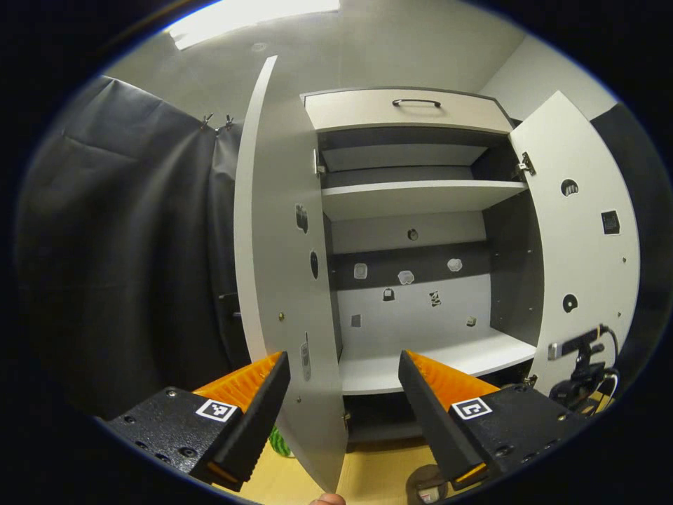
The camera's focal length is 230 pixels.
The distance from the camera to the surface at (156, 205) exceeds that to the surface at (315, 314) by 7.9in.
When the top drawer seen at (411, 109) and the cabinet seen at (413, 281) are compared by camera distance, the farther is the cabinet.
The photo places the surface at (419, 314) at a depth of 23.8in.
The distance from the camera to the surface at (499, 115) is 13.5in.
The surface at (504, 261) lies at roughly 19.2in from the camera.
Straight-line distance, the top drawer seen at (411, 109) to the cabinet seen at (413, 281): 20.1in.
The distance separating the surface at (419, 314) and the surface at (506, 288) is roughly 10.7in.
